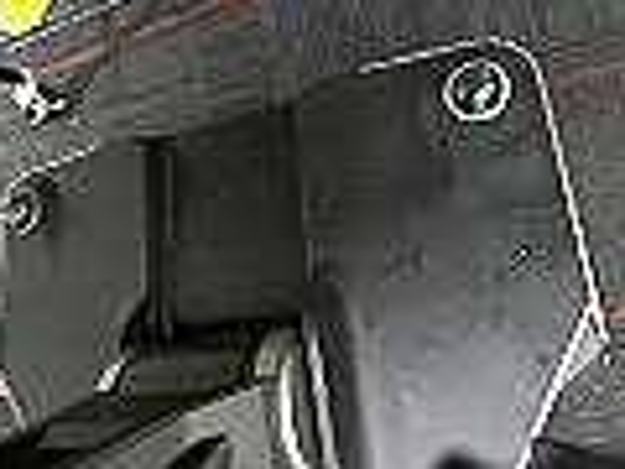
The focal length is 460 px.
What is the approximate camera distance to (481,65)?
39.6 centimetres

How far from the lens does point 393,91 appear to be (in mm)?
433

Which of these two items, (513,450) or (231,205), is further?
(231,205)

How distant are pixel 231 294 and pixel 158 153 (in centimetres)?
19.7

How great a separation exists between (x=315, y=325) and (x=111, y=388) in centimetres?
17.9

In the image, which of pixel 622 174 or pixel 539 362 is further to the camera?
pixel 622 174

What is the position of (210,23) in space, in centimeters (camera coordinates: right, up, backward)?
(-18.0, 37.3, -80.5)

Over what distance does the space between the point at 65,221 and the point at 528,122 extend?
0.51 metres

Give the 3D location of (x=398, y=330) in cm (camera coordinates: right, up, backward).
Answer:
(7.5, -8.4, -39.5)

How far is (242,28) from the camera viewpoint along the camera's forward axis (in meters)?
0.79

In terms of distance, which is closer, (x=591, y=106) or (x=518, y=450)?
(x=518, y=450)

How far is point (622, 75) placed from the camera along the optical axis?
2.005ft

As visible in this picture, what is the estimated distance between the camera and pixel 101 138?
872 millimetres

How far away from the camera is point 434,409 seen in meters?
0.38

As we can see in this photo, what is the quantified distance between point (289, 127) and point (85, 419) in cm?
34.5

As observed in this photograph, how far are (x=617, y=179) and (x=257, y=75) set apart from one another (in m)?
0.56

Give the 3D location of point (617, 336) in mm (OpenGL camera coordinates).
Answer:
(406, -135, -603)

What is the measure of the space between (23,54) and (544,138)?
101.7cm

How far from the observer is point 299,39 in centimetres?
75.5

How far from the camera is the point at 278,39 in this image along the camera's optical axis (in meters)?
0.77

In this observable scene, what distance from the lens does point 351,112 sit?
44.4 centimetres
